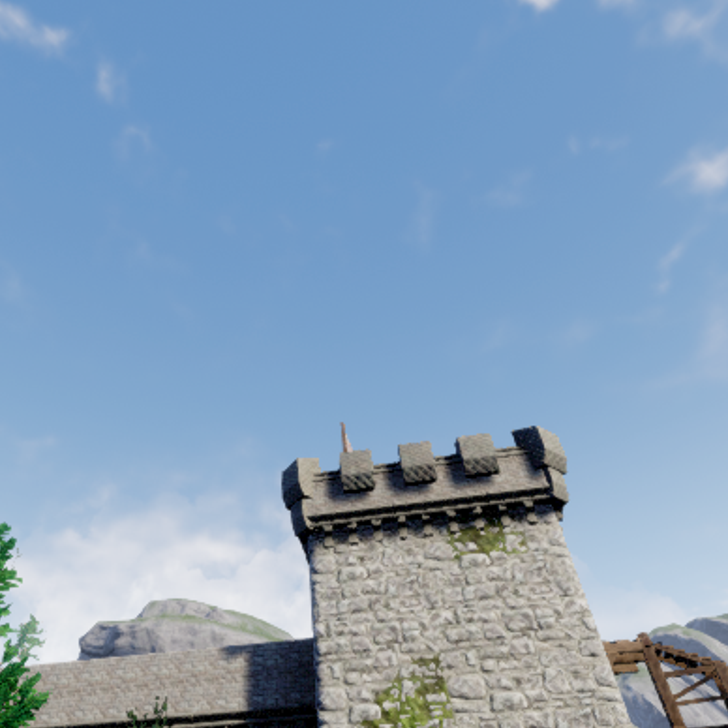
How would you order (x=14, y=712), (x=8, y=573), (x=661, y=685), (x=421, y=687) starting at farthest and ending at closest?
1. (x=661, y=685)
2. (x=421, y=687)
3. (x=8, y=573)
4. (x=14, y=712)

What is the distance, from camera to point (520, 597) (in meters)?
22.1

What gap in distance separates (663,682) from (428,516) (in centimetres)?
999

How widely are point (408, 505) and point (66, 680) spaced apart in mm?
16258

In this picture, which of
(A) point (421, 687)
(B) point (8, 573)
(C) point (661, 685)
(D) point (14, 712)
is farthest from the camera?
(C) point (661, 685)

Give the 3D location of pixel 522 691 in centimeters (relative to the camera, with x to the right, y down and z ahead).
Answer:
(509, 1103, 1989)

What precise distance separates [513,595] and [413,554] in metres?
3.83

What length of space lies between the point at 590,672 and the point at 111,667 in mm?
18553

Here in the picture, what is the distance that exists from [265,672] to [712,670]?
16361 mm

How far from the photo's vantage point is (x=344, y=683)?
801 inches

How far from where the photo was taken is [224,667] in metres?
23.3

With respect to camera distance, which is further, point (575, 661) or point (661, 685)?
point (661, 685)

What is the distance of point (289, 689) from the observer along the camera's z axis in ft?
74.1

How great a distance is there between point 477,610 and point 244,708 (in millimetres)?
9774

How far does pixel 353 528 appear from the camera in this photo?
24.2 m

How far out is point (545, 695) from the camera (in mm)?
19767

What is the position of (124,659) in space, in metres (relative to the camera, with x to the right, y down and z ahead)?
(-10.24, 12.90, 23.77)

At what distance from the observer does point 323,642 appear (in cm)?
2137

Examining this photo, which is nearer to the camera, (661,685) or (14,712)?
(14,712)

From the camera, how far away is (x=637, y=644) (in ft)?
77.7

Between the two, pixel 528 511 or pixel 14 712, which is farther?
pixel 528 511

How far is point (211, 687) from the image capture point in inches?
897

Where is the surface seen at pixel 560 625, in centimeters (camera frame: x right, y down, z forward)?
(665, 936, 2128)
